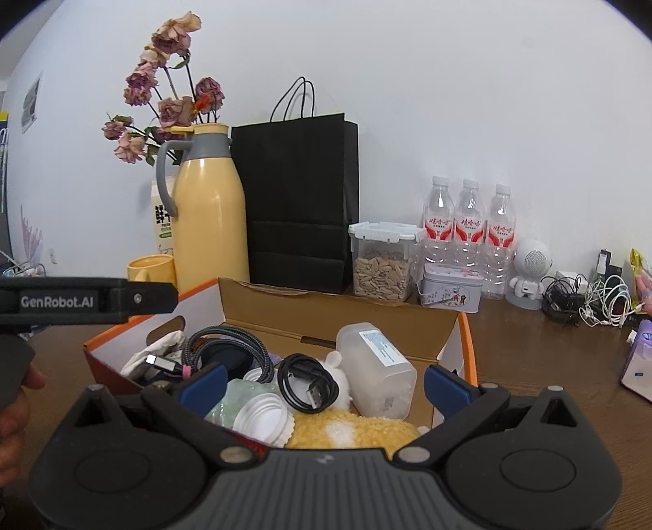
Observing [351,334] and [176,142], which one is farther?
[176,142]

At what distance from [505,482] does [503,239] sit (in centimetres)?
55.0

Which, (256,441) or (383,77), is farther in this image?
(383,77)

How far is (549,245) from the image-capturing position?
50.2 centimetres

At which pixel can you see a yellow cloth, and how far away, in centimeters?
(350,427), 17.5 centimeters

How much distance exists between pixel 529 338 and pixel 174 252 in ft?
1.995

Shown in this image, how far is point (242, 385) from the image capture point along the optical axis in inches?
8.42

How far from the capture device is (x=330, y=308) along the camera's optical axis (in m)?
0.363

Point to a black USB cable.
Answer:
(308, 381)

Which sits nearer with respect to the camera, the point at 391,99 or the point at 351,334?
the point at 351,334

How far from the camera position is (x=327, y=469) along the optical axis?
0.052 meters

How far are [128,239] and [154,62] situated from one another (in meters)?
0.634

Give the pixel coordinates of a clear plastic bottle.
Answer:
[375, 371]

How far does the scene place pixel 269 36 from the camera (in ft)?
1.700

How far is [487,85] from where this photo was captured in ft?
1.429

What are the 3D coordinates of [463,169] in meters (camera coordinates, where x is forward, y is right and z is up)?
(0.517, 0.268, 0.245)

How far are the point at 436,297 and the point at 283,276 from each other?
11.39 inches

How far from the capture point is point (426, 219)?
53.4 cm

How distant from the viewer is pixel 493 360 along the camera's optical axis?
0.340 meters

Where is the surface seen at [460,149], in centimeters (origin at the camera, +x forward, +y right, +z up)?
(50.5, 26.2, 28.5)
